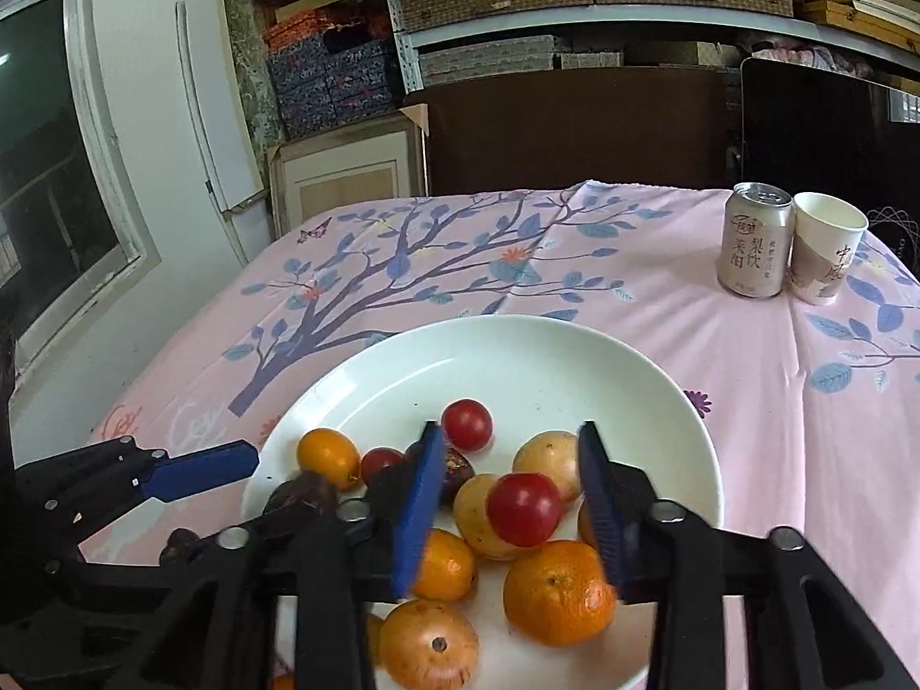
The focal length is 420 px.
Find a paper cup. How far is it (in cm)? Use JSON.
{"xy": [830, 226], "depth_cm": 24.9}
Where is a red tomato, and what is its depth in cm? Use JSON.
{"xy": [467, 421], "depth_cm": 22.6}
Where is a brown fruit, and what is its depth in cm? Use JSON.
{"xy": [429, 646], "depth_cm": 12.4}
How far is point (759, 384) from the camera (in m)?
0.25
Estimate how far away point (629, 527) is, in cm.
7.2
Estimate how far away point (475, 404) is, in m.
0.23
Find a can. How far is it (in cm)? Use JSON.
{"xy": [758, 214], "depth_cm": 28.2}
